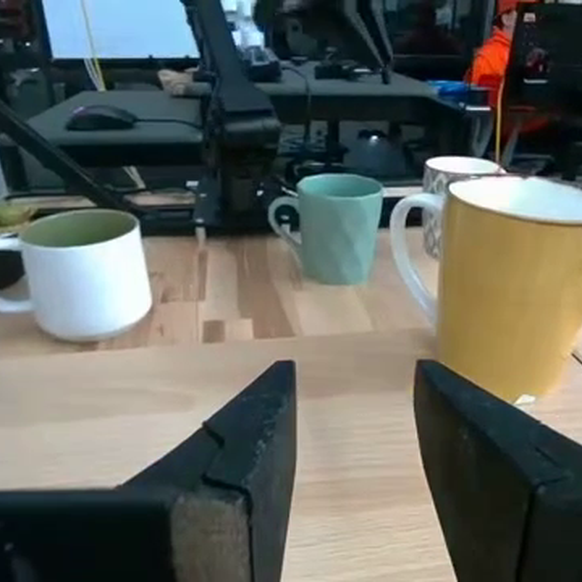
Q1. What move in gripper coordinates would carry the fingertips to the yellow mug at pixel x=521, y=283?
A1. right 3.8in, down 1.4in, forward 6.2in

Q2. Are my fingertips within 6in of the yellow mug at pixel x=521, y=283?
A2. no

